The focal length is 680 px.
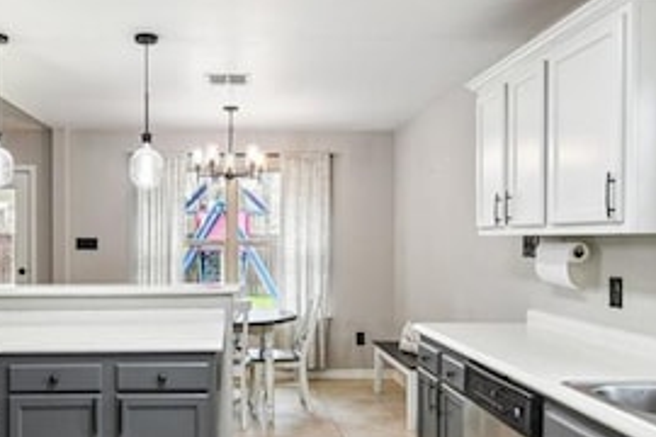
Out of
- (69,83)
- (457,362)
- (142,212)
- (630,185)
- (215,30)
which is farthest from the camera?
(142,212)

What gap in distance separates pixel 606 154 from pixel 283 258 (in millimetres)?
4504

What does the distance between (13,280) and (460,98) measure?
4.42m

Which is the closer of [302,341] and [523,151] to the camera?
[523,151]

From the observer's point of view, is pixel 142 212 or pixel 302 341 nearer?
pixel 302 341

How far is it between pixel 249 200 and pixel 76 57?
290 cm

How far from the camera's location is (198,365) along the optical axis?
9.26ft

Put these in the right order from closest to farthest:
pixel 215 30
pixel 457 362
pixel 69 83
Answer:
pixel 457 362, pixel 215 30, pixel 69 83

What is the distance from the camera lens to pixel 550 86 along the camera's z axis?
2912mm

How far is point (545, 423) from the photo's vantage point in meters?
2.15

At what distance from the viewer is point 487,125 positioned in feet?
11.9

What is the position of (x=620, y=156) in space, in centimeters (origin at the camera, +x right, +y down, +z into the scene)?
(96, -20, 242)

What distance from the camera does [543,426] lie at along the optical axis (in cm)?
217

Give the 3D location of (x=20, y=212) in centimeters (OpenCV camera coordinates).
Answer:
(-304, -6, 640)

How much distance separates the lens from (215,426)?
288cm

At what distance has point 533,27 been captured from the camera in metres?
3.76

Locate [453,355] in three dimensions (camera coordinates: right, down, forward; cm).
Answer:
(52, 60, 295)

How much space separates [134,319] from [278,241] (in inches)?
135

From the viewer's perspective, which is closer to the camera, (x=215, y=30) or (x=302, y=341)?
(x=215, y=30)

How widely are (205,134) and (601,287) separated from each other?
451 centimetres

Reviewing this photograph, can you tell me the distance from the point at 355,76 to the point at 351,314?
114 inches

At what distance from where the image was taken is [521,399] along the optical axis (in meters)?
2.27

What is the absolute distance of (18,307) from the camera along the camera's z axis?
10.6 ft
